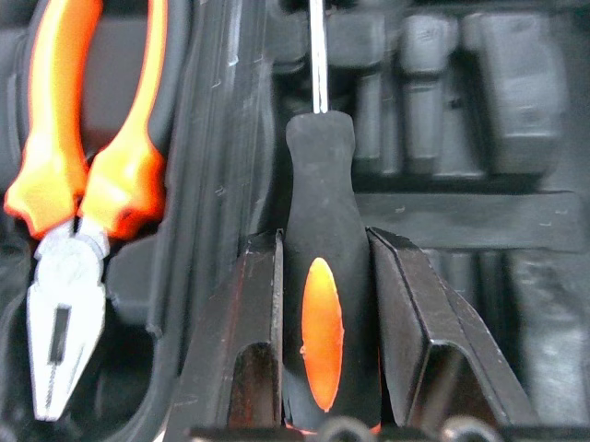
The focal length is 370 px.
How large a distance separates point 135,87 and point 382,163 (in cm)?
7.7

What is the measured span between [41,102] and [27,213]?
3.3 cm

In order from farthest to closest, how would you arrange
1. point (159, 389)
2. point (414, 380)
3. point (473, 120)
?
point (473, 120), point (159, 389), point (414, 380)

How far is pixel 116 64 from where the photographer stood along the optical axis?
0.111 meters

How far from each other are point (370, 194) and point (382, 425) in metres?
0.061

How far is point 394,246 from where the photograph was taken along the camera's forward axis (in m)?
0.080

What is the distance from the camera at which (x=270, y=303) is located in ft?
0.211

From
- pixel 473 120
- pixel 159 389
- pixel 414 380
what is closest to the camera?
pixel 414 380

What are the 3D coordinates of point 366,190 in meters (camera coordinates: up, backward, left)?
(0.009, -0.105, -0.021)

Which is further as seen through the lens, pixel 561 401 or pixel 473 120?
pixel 473 120

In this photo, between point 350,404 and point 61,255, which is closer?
point 350,404

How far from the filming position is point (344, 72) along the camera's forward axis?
0.105 m

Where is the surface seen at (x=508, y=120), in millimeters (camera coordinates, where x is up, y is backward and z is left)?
(27, -97, -58)

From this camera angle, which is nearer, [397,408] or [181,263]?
[397,408]

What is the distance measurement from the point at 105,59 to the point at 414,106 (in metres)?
0.095

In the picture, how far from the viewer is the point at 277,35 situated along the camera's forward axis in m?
0.108

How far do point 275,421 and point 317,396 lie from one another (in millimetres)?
15

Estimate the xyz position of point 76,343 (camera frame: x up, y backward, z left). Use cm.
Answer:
(-3.0, -8.9, 5.4)

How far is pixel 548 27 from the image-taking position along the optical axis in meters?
0.109

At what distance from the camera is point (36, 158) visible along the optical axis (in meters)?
0.099

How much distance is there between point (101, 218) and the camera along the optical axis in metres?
0.095

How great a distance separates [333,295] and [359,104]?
0.191 feet

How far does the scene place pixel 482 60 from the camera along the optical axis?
0.103 m
